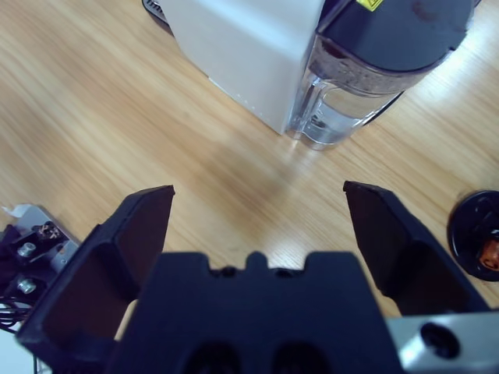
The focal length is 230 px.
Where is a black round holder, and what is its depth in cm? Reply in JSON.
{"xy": [475, 234], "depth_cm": 27.2}
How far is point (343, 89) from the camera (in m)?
0.160
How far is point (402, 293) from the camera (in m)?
0.082
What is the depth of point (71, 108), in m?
0.310
